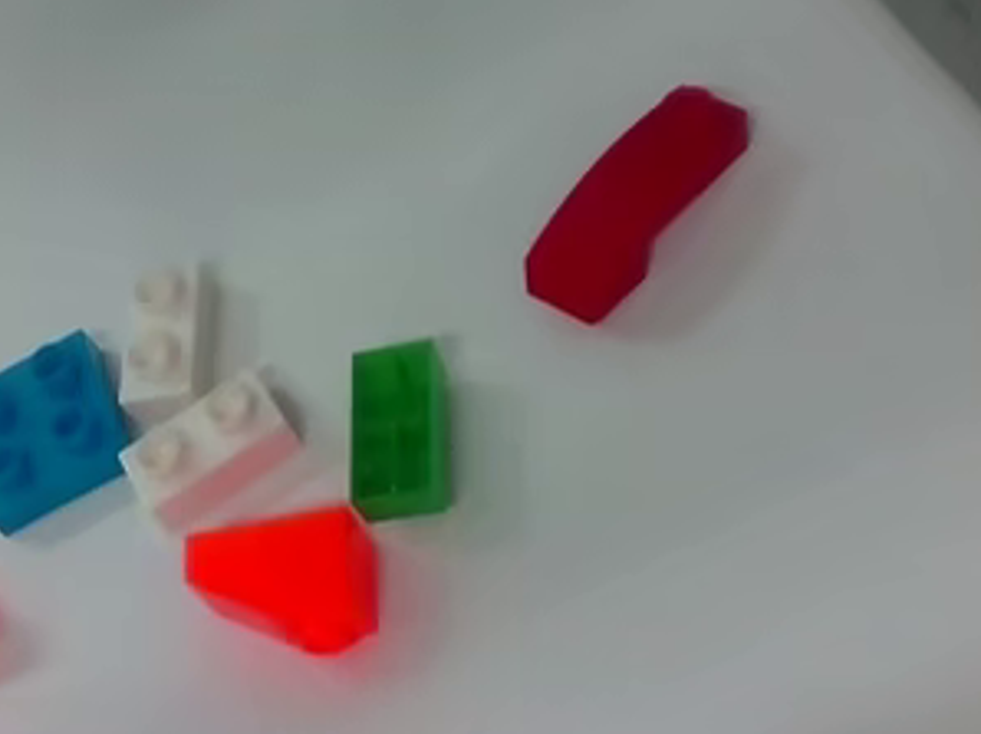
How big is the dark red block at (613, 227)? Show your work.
Real size ≈ 5.0 cm
Endpoints: (551, 306), (716, 97)
Size in pixels = √((716 − 551)² + (306 − 97)²) = 266 px
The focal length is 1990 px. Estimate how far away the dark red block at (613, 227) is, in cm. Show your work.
Distance from the camera = focal length × real size ÷ size in pixels = 1990 × 5.0 ÷ 266 = 37.4 cm
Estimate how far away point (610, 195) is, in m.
0.364
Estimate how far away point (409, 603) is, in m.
0.352
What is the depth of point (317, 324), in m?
0.390
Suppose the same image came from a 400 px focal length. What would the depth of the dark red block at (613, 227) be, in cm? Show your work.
Distance from the camera = focal length × real size ÷ size in pixels = 400 × 5.0 ÷ 266 = 7.5 cm
